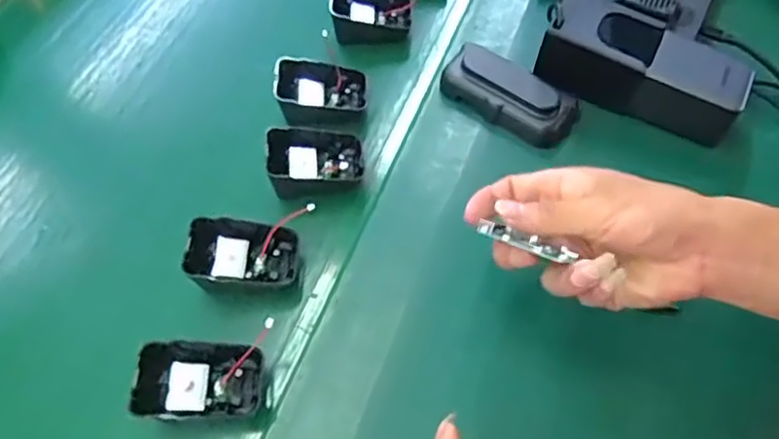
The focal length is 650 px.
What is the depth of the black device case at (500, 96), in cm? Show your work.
Endpoints: (448, 63), (569, 132)
Actual size ~ 11.0 cm
Size in pixels = sqrt((569 - 448)**2 + (132 - 63)**2) = 139 px
Depth = focal length * actual size / size in pixels = 650 * 11.0 / 139 = 51.4 cm
